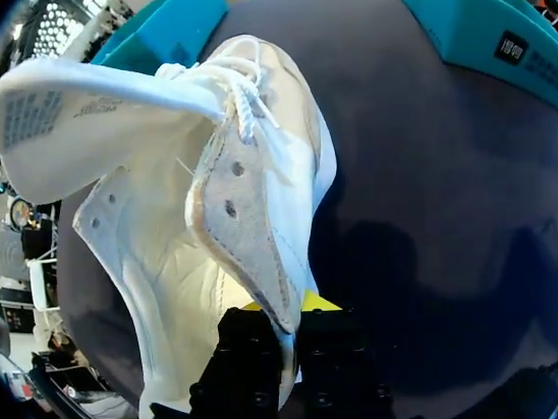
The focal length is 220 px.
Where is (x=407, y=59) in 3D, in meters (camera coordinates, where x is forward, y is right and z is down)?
(0.194, 0.167, -0.200)

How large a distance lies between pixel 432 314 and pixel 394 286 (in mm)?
50

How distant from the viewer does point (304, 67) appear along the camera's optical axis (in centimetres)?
23.3

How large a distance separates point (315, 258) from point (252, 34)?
14.92 inches

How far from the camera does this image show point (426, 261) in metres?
0.153

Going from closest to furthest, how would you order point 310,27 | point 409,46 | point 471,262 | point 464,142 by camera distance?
1. point 471,262
2. point 464,142
3. point 409,46
4. point 310,27

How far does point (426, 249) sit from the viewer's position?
155 millimetres

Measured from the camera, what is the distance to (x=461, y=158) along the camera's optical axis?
156 millimetres

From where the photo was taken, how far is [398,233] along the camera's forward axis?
0.166 m

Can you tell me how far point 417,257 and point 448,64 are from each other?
0.884 feet

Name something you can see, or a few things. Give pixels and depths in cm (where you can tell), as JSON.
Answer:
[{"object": "tongue", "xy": [74, 110]}, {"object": "counter", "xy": [440, 213], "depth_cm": 15.6}, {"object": "shoe", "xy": [186, 264]}]

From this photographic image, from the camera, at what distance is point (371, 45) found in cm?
21.3

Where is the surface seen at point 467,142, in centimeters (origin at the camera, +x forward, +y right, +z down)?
(15.6, 20.2, -7.3)

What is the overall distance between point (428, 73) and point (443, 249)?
216 mm

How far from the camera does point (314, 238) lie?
18.8cm

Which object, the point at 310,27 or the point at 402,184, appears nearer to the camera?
the point at 402,184

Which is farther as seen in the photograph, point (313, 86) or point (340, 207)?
point (313, 86)

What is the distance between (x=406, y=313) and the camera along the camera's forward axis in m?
0.149
